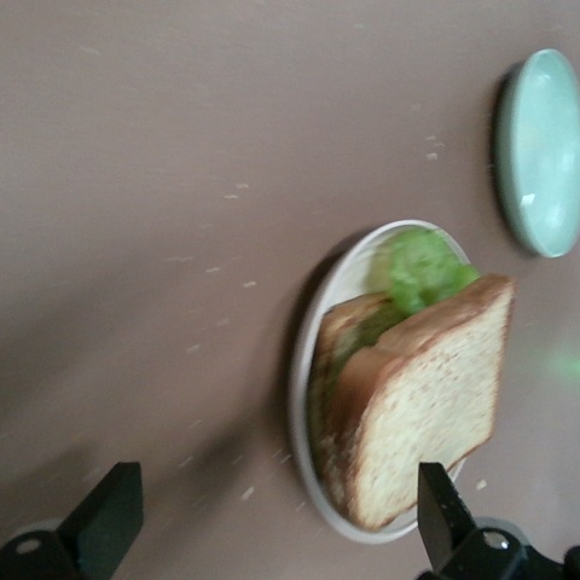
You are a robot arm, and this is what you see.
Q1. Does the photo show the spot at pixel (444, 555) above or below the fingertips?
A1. In the photo, the spot at pixel (444, 555) is below the fingertips.

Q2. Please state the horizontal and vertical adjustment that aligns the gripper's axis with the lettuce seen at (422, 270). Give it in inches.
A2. Go 3.2 inches right and 2.6 inches up.

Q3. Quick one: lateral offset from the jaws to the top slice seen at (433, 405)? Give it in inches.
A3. Best guess: 2.9 inches right.

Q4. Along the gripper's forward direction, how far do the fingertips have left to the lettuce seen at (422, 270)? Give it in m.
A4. Looks like 0.138 metres.

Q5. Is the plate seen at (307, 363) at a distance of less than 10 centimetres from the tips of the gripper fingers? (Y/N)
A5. Y

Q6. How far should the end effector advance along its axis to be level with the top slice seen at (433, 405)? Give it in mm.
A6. I'd say 83 millimetres.

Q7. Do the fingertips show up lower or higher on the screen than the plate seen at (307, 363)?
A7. In the image, the fingertips appear lower than the plate seen at (307, 363).

